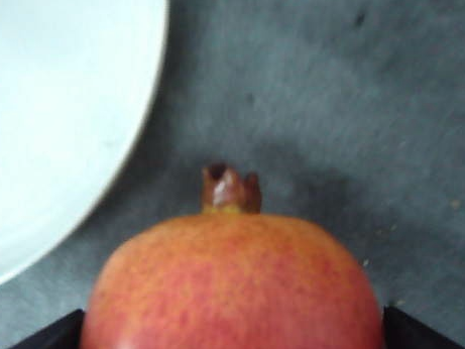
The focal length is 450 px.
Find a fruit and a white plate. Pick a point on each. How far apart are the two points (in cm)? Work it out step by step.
Fruit: pixel (231, 342), depth ≈ 8.1 cm
White plate: pixel (33, 69), depth ≈ 16.5 cm
Gap across the image ≈ 10.4 cm
Depth gap = 16.5 - 8.1 = 8.4 cm
Distance = √(gap across the image² + depth gap²) = √(10.4² + 8.4²) = 13.4 cm
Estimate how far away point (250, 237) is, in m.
0.095
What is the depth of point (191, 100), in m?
0.156
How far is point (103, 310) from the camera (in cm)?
9.3
